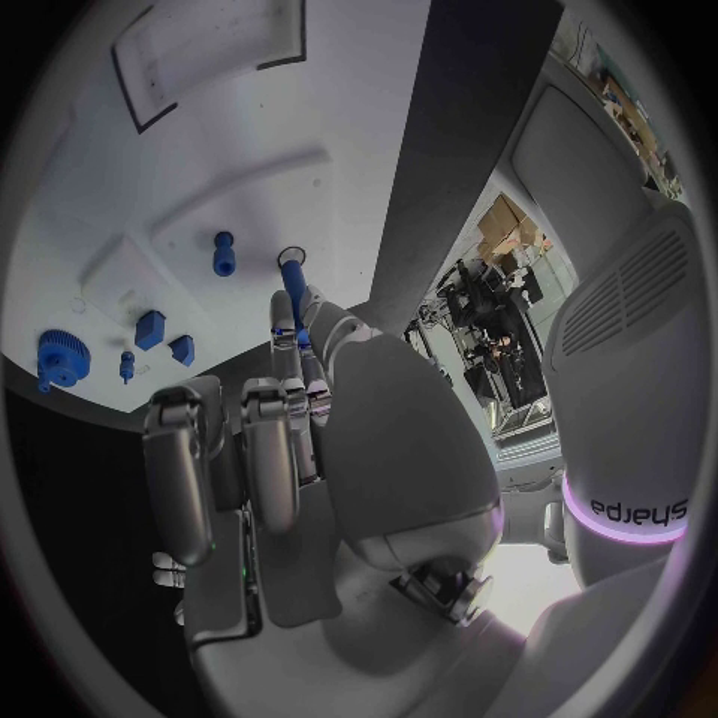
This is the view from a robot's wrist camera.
Q1. How much further from the camera does the surface at x=494, y=281 appear to be than the short peg at x=225, y=252, in cm? Digits only.
A1. 222.6

Q2. What's farther from the viewpoint: the blue peg at x=295, y=283 or the surface at x=240, y=238?
A2. blue peg at x=295, y=283

Q3. Tell me which of the surface at x=204, y=183 and the surface at x=389, y=168 sits nearer to the lens.
A3. surface at x=204, y=183

Q4. Of the surface at x=462, y=313 and the surface at x=219, y=278, which is a longer way from the camera?
A4. surface at x=462, y=313

Q5. Measure the straight-line distance from the blue peg at x=295, y=283 to the short peg at x=225, y=252. [cm] Digits only.
A5. 5.2

Q6. Camera-to-surface at x=178, y=280 range, in cm? Digits only.
A6. 10.3

